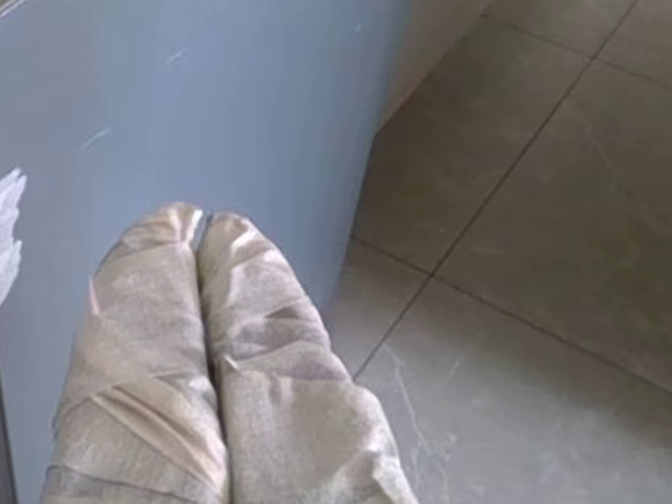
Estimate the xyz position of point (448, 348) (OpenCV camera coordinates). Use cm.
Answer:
(13.5, 12.3, 142.5)

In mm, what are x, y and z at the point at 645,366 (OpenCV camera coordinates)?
(377, 146, 1462)

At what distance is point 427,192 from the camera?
1.62 meters

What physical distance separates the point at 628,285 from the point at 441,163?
31.2 cm

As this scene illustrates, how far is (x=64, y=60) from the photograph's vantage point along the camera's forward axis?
0.54 m

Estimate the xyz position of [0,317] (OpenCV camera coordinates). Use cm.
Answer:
(-19.5, 3.7, 60.4)

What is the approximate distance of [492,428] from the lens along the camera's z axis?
1352 millimetres

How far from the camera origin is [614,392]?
56.02 inches

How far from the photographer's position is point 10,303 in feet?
2.00

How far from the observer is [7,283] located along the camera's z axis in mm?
594

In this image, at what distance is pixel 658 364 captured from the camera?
4.809ft

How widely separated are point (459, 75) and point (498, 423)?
2.186ft

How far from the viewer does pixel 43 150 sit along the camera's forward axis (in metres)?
0.56

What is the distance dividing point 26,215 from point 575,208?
3.868ft

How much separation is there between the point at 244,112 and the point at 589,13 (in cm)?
132.2

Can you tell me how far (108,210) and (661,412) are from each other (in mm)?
943

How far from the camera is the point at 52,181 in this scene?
1.926ft
